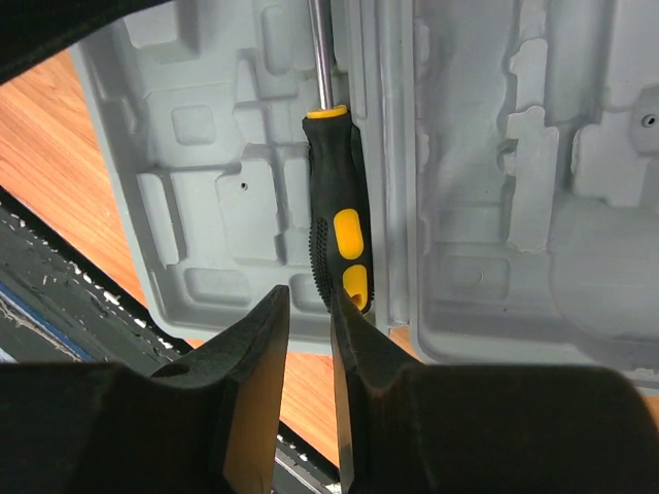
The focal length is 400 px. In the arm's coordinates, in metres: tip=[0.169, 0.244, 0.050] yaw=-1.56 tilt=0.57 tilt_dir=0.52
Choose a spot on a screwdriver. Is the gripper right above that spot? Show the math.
Screwdriver: at (340, 236)
Spot straight below the gripper: (317, 285)
Error right in the picture: about 0.009 m
Error up in the picture: about 0.022 m
Picture right, in the arm's axes = (cos(yaw), sin(yaw)) = (cos(-1.56), sin(-1.56)) = (0.011, -1.000)
Picture up, in the arm's axes = (-sin(yaw), cos(yaw)) = (1.000, 0.011)
Move = error right * picture right + error up * picture up = 0.009 * (0.011, -1.000) + 0.022 * (1.000, 0.011) = (0.022, -0.009) m
New position = tip + move = (0.169, 0.244) + (0.022, -0.009) = (0.191, 0.235) m
Distance to move = sqrt(0.022^2 + (-0.009)^2) = 0.024 m
Lined up (within 0.02 m)? 0.024 >= 0.02, so no
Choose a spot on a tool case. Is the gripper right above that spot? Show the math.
Tool case: at (507, 113)
Spot straight below the gripper: (317, 285)
Error right in the picture: about 0.061 m
Error up in the picture: about 0.065 m
Picture right, in the arm's axes = (cos(yaw), sin(yaw)) = (cos(-1.56), sin(-1.56)) = (0.011, -1.000)
Picture up, in the arm's axes = (-sin(yaw), cos(yaw)) = (1.000, 0.011)
Move = error right * picture right + error up * picture up = 0.061 * (0.011, -1.000) + 0.065 * (1.000, 0.011) = (0.066, -0.060) m
New position = tip + move = (0.169, 0.244) + (0.066, -0.060) = (0.235, 0.184) m
Distance to move = sqrt(0.066^2 + (-0.060)^2) = 0.089 m
Lined up (within 0.02 m)? 0.089 >= 0.02, so no
